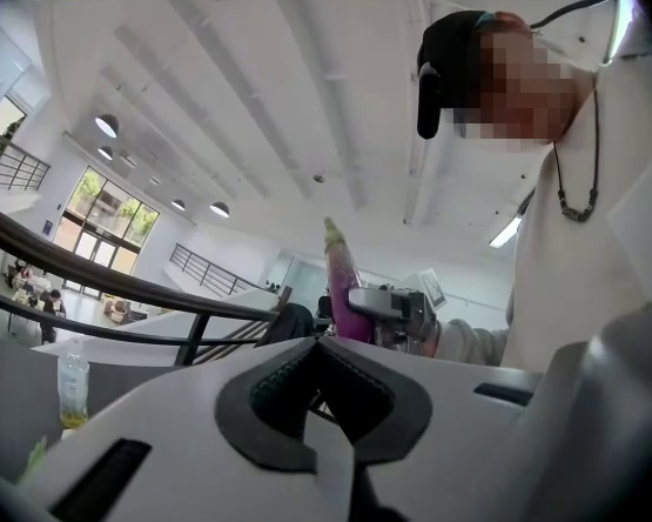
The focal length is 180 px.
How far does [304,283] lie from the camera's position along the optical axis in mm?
5697

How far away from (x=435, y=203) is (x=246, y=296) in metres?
3.708

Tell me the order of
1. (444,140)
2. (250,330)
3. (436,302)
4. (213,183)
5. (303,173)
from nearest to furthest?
1. (436,302)
2. (444,140)
3. (250,330)
4. (303,173)
5. (213,183)

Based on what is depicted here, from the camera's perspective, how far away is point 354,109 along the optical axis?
1.953 metres

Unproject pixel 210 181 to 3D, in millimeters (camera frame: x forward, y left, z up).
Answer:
(4573, 3541, 2425)

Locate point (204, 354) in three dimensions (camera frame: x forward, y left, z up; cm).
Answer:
(226.4, 184.5, -147.5)

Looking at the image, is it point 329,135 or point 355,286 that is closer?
point 355,286

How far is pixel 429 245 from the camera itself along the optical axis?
3.449 m

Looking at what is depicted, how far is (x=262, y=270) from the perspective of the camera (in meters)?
4.819

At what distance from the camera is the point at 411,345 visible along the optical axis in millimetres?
235

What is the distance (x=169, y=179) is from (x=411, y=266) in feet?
24.652

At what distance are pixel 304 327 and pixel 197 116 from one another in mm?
4439

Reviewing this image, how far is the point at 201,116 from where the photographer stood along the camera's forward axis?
2568mm

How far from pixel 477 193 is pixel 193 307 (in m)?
3.539

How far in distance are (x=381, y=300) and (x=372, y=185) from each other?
3531 millimetres

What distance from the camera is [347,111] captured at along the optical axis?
6.582 ft

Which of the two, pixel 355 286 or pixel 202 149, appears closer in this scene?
pixel 355 286

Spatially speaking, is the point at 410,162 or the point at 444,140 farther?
the point at 410,162

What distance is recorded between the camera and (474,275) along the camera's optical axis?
2.939m

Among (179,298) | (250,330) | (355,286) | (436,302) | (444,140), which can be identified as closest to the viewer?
(355,286)

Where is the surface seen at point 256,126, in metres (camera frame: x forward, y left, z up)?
(2.695, 1.290, 2.531)

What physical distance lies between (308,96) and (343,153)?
1.043 metres

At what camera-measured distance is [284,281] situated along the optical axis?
17.933 ft
